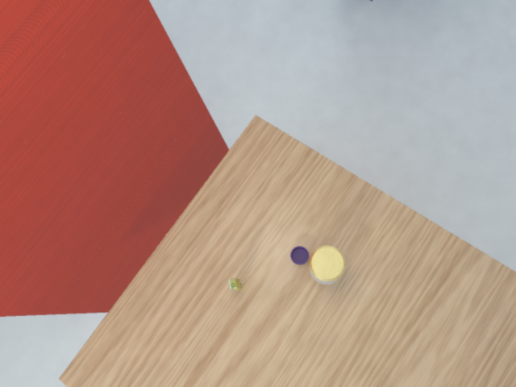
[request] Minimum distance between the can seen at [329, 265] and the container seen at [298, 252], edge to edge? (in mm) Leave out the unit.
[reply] 7
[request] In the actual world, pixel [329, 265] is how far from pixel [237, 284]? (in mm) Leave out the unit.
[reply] 197
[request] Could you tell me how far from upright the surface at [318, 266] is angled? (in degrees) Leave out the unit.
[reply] 90
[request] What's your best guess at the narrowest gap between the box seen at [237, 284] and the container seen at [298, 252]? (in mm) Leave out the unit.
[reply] 118
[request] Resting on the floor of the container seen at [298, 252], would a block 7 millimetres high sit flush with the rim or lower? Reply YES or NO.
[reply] YES
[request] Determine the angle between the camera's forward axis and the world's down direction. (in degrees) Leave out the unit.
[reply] 17
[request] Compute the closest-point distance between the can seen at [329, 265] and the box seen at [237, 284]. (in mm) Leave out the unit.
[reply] 150
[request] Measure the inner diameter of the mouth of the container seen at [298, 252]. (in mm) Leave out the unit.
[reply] 34
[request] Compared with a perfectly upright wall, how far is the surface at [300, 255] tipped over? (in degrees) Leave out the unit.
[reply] 90
